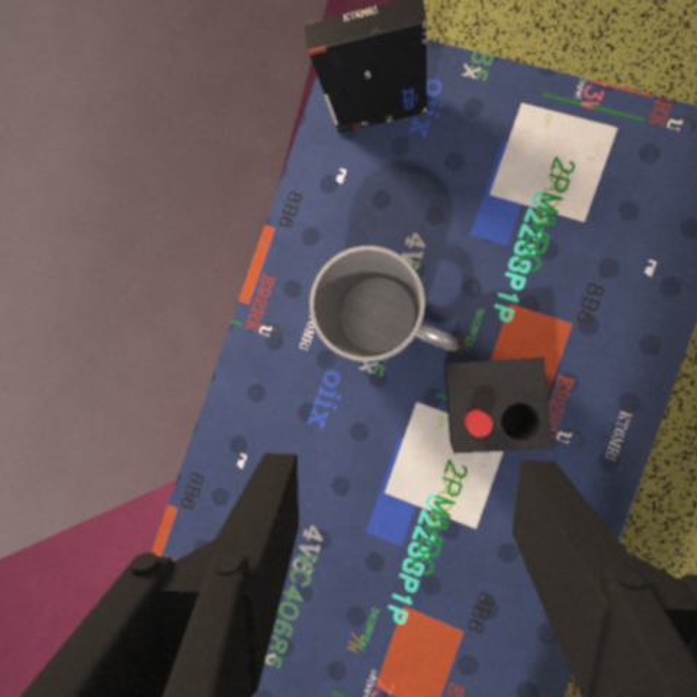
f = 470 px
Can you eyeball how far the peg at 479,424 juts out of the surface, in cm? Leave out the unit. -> 1.8
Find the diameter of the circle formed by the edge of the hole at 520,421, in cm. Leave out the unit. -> 2.8
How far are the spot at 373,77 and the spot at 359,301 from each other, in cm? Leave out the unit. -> 17.6
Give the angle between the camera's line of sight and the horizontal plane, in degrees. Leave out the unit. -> 80
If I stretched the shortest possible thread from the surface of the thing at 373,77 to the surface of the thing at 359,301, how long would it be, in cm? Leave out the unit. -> 13.0
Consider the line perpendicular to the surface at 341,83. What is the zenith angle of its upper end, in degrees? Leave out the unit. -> 90
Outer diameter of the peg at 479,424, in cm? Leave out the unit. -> 1.7
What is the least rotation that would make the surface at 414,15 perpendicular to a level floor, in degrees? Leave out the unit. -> 89
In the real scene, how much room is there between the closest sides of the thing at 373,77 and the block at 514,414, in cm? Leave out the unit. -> 22.4
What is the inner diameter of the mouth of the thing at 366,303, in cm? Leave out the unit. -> 7.8
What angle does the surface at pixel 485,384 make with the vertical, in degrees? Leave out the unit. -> 90
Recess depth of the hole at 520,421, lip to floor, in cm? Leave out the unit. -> 5.0
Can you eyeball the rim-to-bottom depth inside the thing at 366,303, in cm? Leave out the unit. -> 7.8
